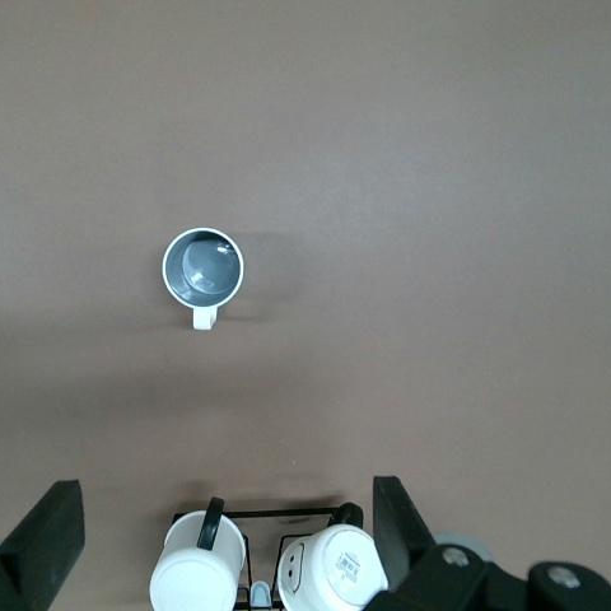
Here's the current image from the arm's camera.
[request] you're the gripper. is the cup @ column 203, row 261 less than 0.25 metres from your fingertips? (yes/no)
[reply] no
[request] Robot: what's my move to the white mug @ column 330, row 569 in my own frame, on all axes? Answer in metres. Reply in plain English.
[reply] From the current fingertip position, the white mug @ column 330, row 569 is reached by moving 0.079 metres right, 0.226 metres down and 0.281 metres forward.
